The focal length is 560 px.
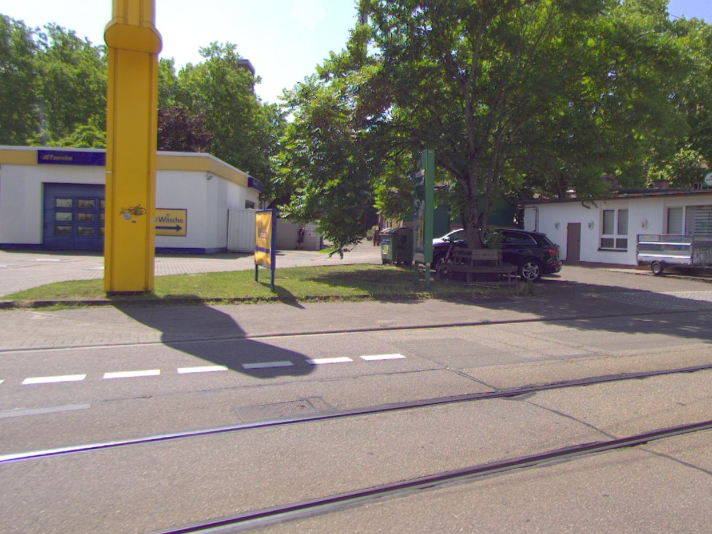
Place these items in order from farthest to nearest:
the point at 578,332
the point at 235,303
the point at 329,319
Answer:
the point at 235,303 → the point at 329,319 → the point at 578,332

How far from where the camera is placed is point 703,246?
20926mm

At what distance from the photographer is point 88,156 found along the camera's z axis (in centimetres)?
2595

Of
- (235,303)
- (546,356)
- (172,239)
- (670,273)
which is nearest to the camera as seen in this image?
(546,356)

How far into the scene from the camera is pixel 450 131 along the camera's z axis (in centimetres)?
1599

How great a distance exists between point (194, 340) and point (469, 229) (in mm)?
9928

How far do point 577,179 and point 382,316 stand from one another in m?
10.1

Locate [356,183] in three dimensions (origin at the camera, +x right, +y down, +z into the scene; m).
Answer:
(0.03, -2.01, 14.13)

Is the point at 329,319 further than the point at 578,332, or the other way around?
the point at 329,319

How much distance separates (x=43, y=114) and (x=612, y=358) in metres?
58.5

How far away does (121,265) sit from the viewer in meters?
11.1

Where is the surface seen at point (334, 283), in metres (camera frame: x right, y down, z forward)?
(-0.47, 0.35, 12.82)

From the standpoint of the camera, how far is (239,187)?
112 feet

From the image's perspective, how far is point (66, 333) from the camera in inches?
326

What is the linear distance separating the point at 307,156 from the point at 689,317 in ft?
31.7

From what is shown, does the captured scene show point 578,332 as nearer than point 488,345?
No

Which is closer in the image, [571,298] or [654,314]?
[654,314]

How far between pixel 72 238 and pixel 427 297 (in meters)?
20.5

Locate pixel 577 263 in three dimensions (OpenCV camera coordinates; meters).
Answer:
(9.83, -0.13, 24.36)

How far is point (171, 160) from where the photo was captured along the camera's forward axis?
86.0ft

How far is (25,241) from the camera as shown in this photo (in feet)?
87.5

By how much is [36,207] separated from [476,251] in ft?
69.2

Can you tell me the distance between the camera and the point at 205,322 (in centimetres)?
921
